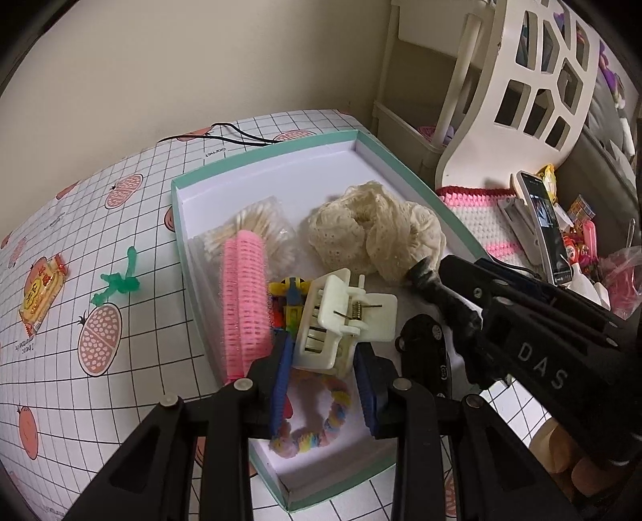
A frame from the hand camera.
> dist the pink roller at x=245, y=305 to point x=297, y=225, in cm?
approx 11.1 cm
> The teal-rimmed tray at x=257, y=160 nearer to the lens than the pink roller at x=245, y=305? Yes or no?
No.
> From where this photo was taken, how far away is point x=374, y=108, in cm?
40.9 cm, roughly.
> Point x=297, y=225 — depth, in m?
That's 0.210 m.
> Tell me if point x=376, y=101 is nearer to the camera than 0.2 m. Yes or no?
No.
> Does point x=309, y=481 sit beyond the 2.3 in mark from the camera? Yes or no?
Yes.
